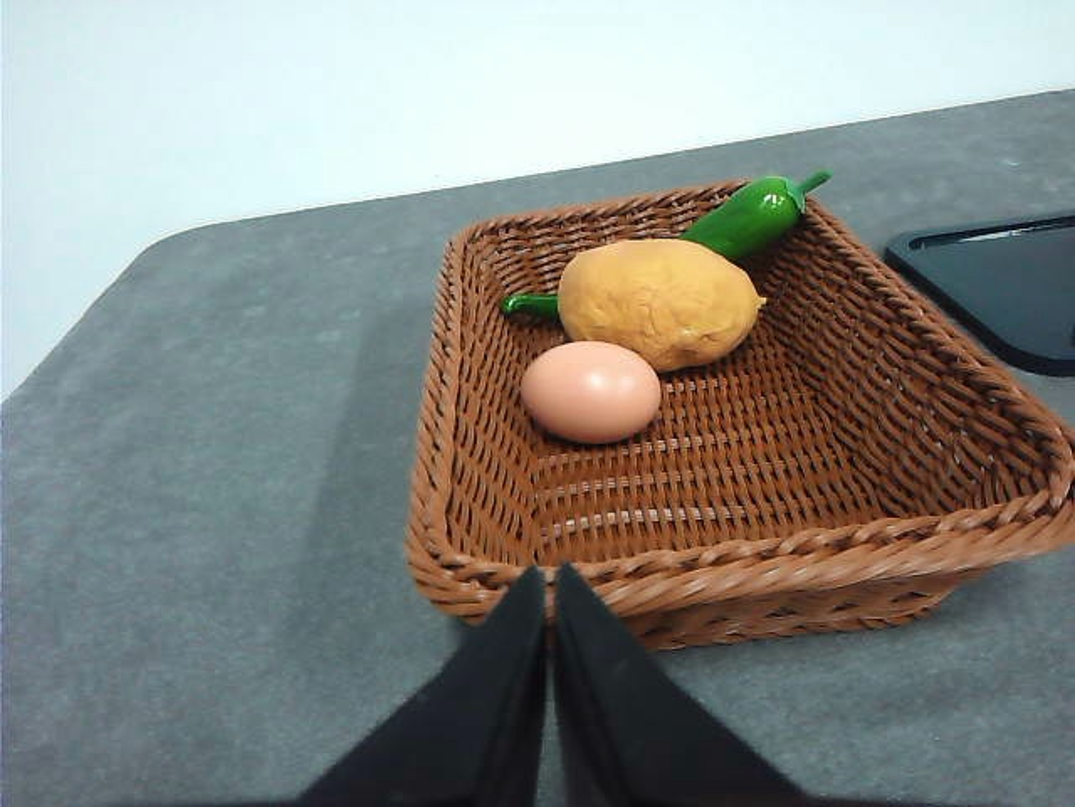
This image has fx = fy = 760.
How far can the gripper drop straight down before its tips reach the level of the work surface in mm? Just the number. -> 116
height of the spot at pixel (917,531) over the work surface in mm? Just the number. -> 61
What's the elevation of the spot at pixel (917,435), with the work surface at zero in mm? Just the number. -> 35
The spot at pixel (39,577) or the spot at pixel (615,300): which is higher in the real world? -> spot at pixel (615,300)
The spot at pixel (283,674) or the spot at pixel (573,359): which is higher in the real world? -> spot at pixel (573,359)
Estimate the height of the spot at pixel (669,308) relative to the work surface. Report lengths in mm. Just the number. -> 54
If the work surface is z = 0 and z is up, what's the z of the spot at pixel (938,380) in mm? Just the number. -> 53
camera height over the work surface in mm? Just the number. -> 208
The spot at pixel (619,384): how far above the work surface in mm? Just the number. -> 43
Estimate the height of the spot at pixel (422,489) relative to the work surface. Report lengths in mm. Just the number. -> 62
